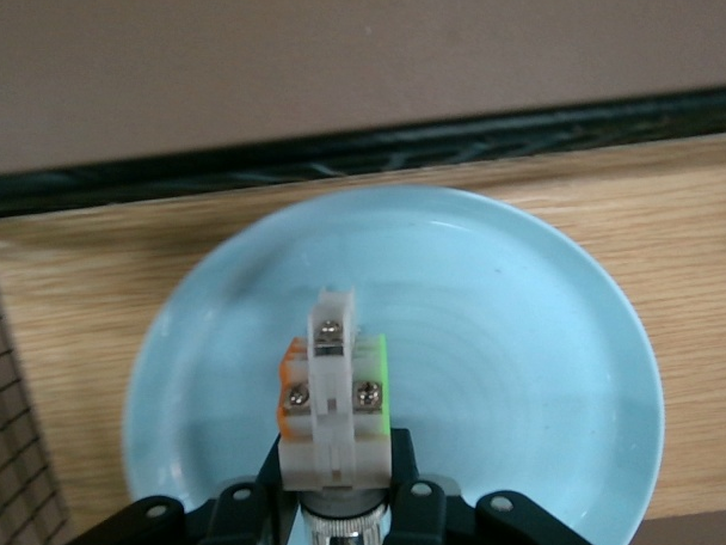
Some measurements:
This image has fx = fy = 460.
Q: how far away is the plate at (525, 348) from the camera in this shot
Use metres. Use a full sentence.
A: The plate at (525, 348) lies at roughly 0.170 m from the camera.
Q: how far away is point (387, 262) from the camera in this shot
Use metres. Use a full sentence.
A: Point (387, 262) lies at roughly 0.163 m from the camera.
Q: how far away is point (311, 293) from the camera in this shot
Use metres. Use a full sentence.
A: Point (311, 293) lies at roughly 0.164 m from the camera.
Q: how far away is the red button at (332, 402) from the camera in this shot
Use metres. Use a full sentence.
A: The red button at (332, 402) lies at roughly 0.123 m from the camera.
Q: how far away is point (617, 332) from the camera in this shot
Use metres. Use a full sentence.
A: Point (617, 332) lies at roughly 0.163 m from the camera.
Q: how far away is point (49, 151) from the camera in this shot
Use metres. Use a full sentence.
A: Point (49, 151) lies at roughly 0.309 m from the camera.
